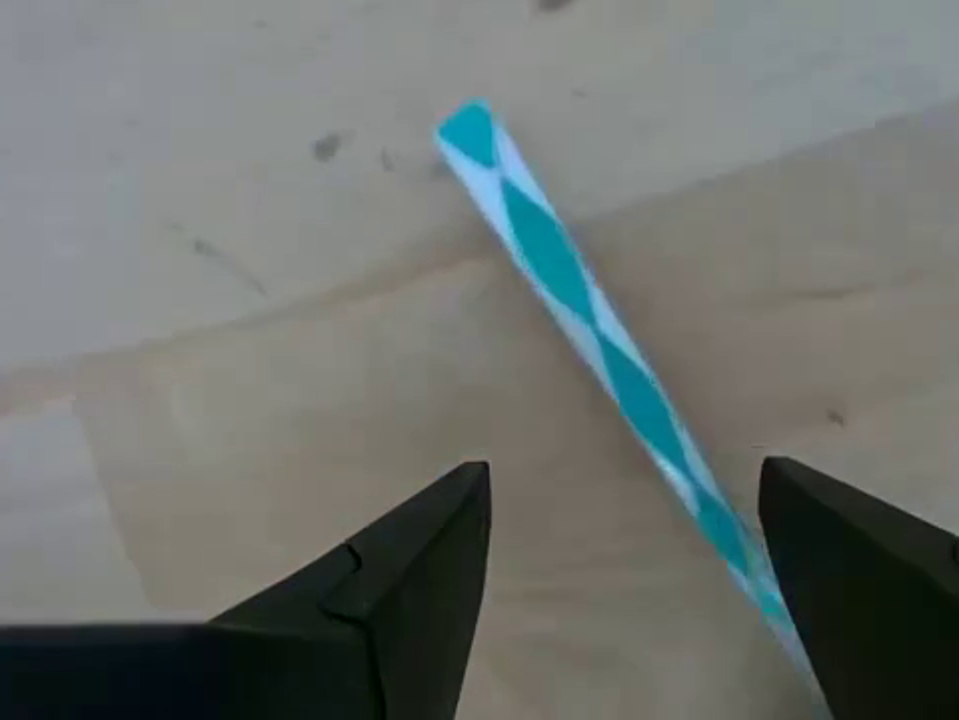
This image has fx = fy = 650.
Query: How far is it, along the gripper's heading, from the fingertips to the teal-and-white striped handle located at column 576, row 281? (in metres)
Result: 0.019 metres or so.
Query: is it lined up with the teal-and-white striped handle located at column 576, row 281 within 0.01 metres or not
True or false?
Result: False
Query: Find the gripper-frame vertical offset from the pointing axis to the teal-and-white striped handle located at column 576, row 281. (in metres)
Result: The gripper should go 0.030 metres up.
